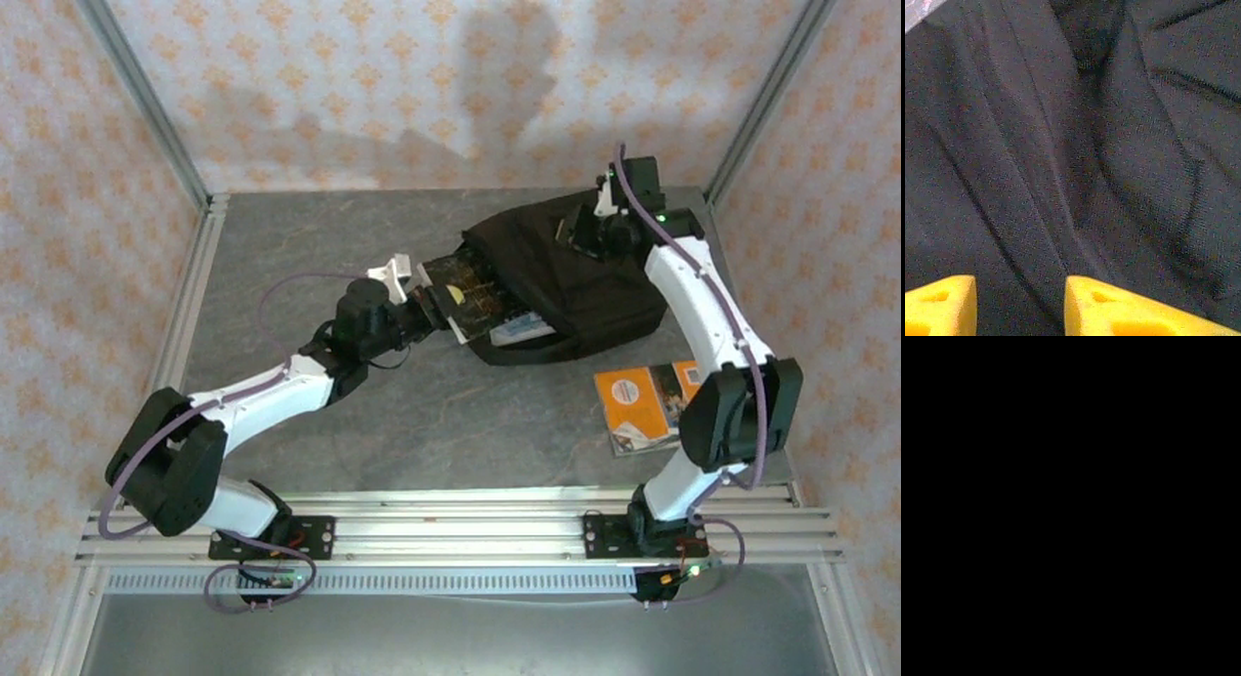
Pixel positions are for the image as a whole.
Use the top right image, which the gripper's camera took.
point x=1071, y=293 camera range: 9 cm
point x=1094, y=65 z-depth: 22 cm
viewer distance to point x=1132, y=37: 20 cm
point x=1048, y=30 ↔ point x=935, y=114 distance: 7 cm
